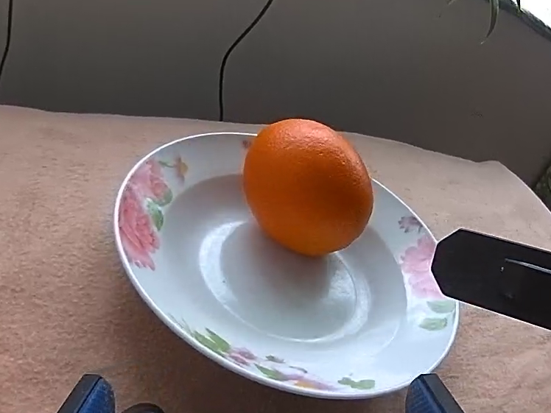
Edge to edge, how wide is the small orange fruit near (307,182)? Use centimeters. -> 6.3 centimeters
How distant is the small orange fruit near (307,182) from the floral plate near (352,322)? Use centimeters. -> 7.4 centimeters
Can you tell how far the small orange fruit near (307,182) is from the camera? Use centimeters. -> 21.1 centimeters
